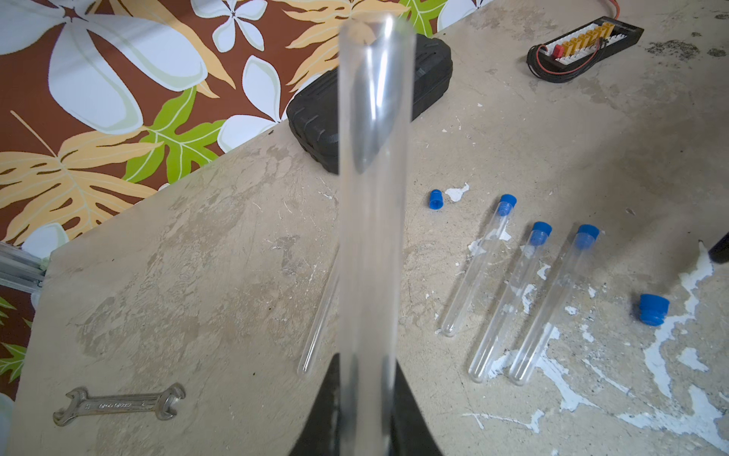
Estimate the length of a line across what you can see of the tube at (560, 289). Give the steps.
Real span: about 15.8 cm
Edges: (515, 383), (592, 226)
Span in the image = sqrt((592 - 515)^2 + (383 - 226)^2) = 175 px
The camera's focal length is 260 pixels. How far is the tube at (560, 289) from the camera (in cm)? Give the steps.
Distance from the camera = focal length * real span / span in the image = 260 * 15.8 / 175 = 23.5 cm
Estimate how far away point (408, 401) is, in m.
0.065
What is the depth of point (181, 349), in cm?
28.6
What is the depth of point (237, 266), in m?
0.329
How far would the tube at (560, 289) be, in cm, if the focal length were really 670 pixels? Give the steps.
Distance from the camera = focal length * real span / span in the image = 670 * 15.8 / 175 = 60.5 cm
